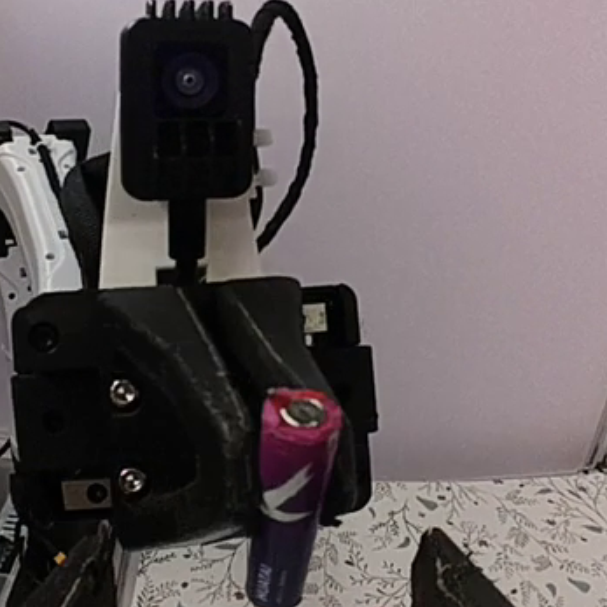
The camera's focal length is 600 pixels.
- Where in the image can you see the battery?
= <291, 513>
